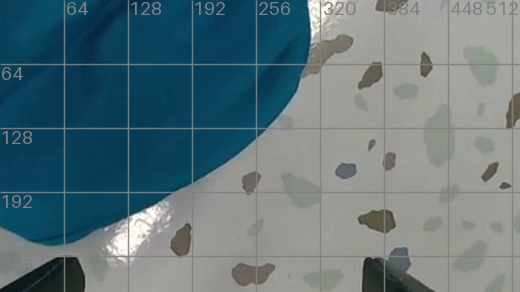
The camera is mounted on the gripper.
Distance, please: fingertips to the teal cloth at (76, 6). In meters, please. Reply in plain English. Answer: Looks like 0.104 m.
